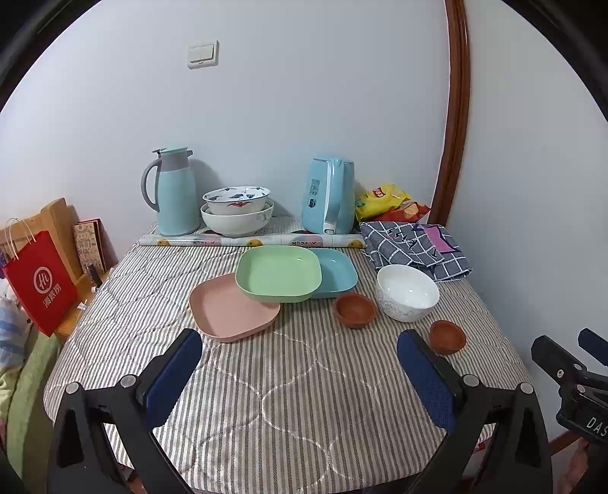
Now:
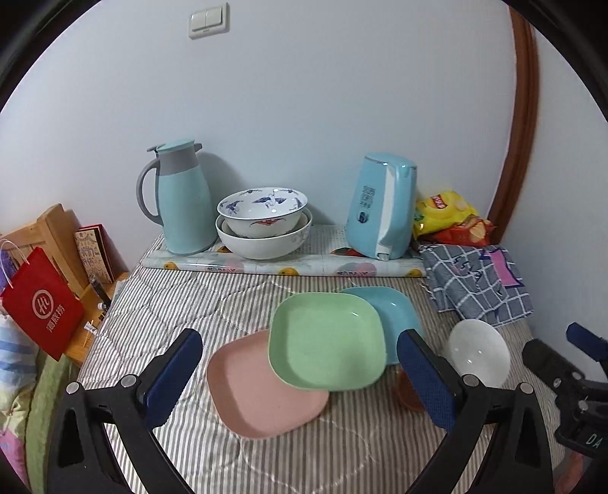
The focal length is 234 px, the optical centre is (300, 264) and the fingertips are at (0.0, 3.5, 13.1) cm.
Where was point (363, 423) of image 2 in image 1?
[310, 336]
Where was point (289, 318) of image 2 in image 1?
[252, 262]
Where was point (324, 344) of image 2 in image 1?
[276, 277]
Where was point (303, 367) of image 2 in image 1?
[259, 288]
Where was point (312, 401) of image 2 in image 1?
[267, 315]
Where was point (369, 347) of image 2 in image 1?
[309, 277]
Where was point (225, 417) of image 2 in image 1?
[200, 327]
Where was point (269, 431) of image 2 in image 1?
[233, 338]
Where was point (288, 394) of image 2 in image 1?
[249, 313]
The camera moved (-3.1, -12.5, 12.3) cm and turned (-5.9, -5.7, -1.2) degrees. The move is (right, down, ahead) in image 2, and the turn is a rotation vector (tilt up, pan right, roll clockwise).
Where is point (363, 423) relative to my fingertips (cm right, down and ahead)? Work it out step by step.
In image 1: (310, 336)
Lens distortion: too large to triangulate
Depth ≈ 24.0 cm
Right of the camera ≈ 8.1 cm
Down from the camera ≈ 20.2 cm
From the fingertips = (right, down, depth) - fingertips = (8.1, 20.2, 24.0) - (0.0, 3.5, 13.1) = (8.1, 16.7, 10.9) cm
Between the fingers? no
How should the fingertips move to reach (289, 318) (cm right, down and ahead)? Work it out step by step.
In image 1: (252, 262)
Lens distortion: small
Corrected for the turn = (252, 262) rotated by (5.9, 5.7, 1.2) degrees = (276, 237)
Disparity in y = 237 - 318 = -81 px
Pixels from centre = 237 - 264 = -27 px
Depth = (focal length * move down - pixels from centre * move ahead) / disparity = (234 * (-12.5) - (-27) * 12.3) / (-81) = (-2925 - (-332.1)) / (-81) = -2592.9 / (-81) = 32.0 cm
Right of the camera = (x - centre x) * depth / focal length = (289 - 300) * 32.0 / 234 = -1.5 cm
Down from the camera = (y - centre y) * depth / focal length = (318 - 264) * 32.0 / 234 = 7.4 cm
From the fingertips = (right, down, depth) - fingertips = (-1.5, 7.4, 32.0) - (0.0, 3.5, 13.1) = (-1.5, 3.9, 18.9) cm
Between the fingers? no
